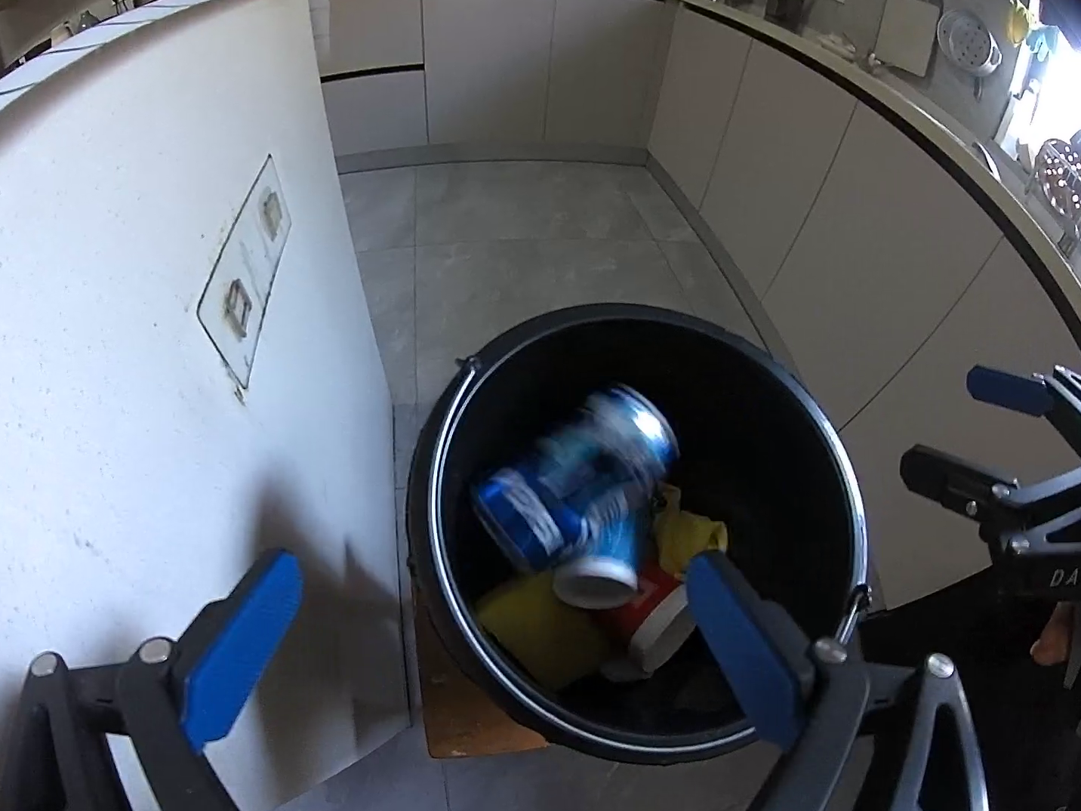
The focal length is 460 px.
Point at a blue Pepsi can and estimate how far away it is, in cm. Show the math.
Position in the image: (597, 469)
Edge pixels: (498, 544), (661, 416)
Size in the image = √((661 − 498)² + (544 − 416)²) = 207 px
Physical size ≈ 12.5 cm
Depth = focal length × physical size ÷ size in the image = 460 × 12.5 ÷ 207 = 27.8 cm
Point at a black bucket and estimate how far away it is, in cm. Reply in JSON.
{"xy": [765, 465], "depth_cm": 26.1}
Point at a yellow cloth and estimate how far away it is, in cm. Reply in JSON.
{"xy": [555, 639], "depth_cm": 28.1}
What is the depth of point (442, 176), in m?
1.518
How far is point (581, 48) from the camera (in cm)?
117.7
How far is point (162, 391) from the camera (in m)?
0.173
